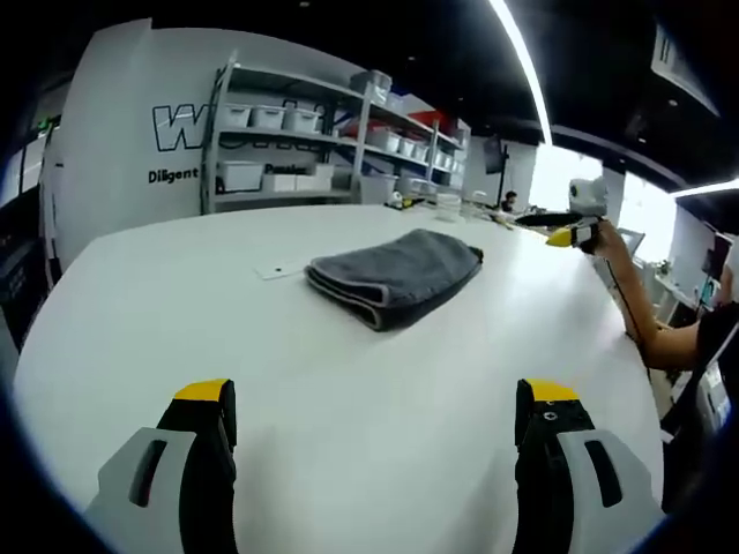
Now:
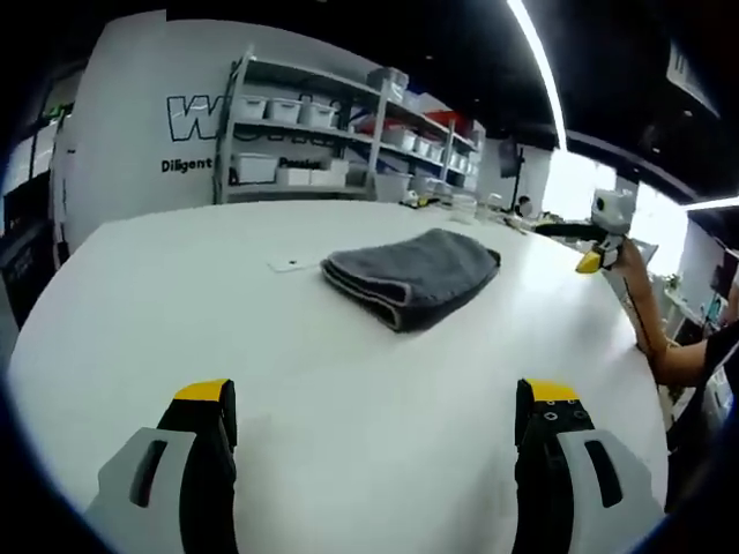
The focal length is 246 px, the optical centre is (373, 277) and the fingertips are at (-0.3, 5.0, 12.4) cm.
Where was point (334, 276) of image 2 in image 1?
[317, 281]
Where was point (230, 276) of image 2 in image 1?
[219, 285]
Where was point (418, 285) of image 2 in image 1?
[396, 286]
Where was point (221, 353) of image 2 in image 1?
[213, 357]
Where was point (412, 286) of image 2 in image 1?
[390, 288]
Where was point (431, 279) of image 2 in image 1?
[411, 279]
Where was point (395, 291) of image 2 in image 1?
[373, 293]
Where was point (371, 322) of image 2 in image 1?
[353, 323]
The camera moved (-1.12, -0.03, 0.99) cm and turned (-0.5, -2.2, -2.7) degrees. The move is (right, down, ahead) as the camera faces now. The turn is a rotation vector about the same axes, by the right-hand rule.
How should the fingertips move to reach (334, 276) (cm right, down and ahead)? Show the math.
Same point in image 1: (317, 281)
Lens distortion: small
Corrected for the turn = (317, 281) rotated by (0.5, 2.2, 2.7) degrees = (327, 276)
Parallax in x = 327 − 334 = -7 px, too small to triangulate
Depth by eye ≈ 30.1 cm
Right of the camera = (x − centre x) × depth / focal length = (334 − 373) × 30.1 / 246 = -4.8 cm
Down from the camera = (y − centre y) × depth / focal length = (276 − 277) × 30.1 / 246 = -0.1 cm
Offset = (right, down, depth) − fingertips = (-4.8, -0.1, 30.1) − (-0.3, 5.0, 12.4) = (-4.5, -5.1, 17.7) cm
Would closing now pinch that exact spot? no
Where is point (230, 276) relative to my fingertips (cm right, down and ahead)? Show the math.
Same point in image 1: (219, 285)
Lens distortion: too large to triangulate
Depth by eye ≈ 28.2 cm
Right of the camera ≈ -18.8 cm
Down from the camera ≈ -0.1 cm
Offset = (right, down, depth) − fingertips = (-18.8, -0.1, 28.2) − (-0.3, 5.0, 12.4) = (-18.5, -5.1, 15.8) cm
Would closing now pinch that exact spot? no
